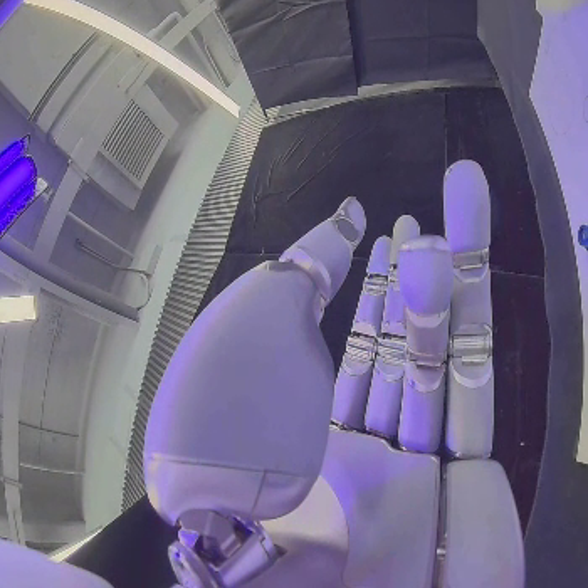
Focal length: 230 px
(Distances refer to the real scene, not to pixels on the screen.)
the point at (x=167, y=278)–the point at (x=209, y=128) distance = 1.20 m
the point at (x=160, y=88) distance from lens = 1.70 m
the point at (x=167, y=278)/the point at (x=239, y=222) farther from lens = the point at (x=167, y=278)
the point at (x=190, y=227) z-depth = 1.44 m
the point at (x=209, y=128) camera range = 1.84 m
